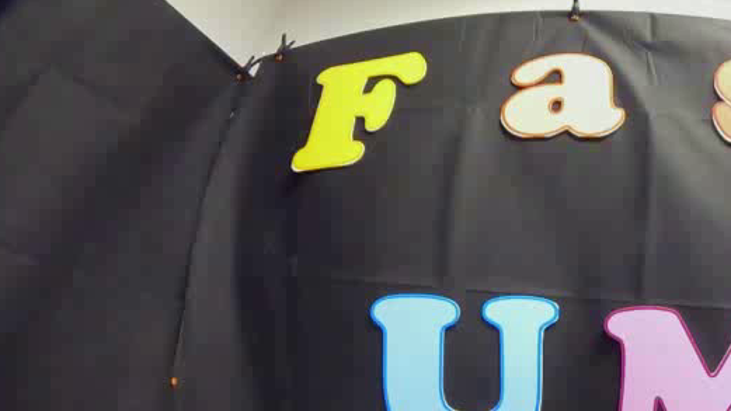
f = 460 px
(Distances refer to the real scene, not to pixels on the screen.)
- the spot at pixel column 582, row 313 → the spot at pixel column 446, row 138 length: 50.5 cm
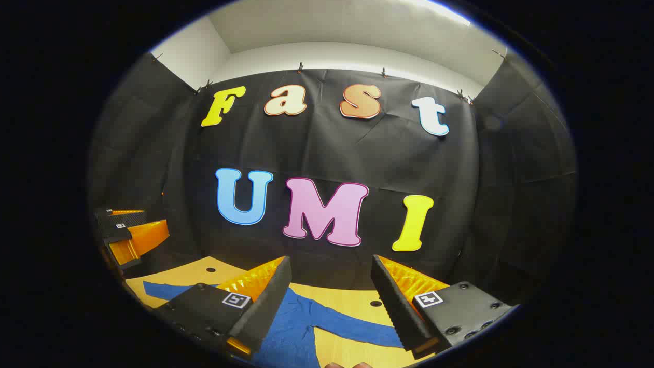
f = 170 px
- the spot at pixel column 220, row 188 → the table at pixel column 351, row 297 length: 94.0 cm
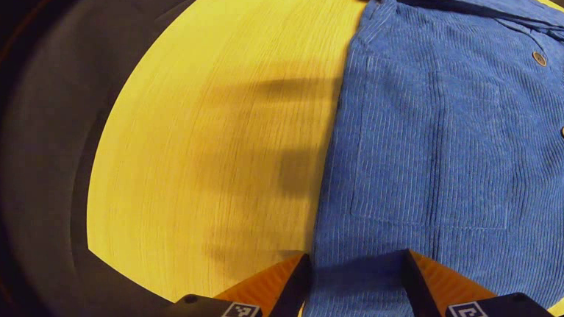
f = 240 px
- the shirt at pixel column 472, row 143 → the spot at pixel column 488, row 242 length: 8.2 cm
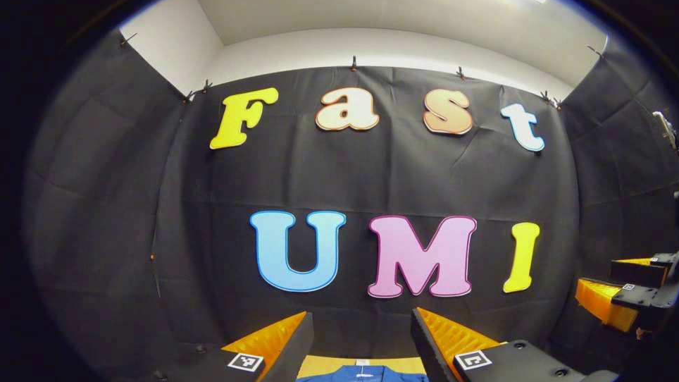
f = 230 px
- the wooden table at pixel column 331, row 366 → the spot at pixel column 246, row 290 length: 46.0 cm
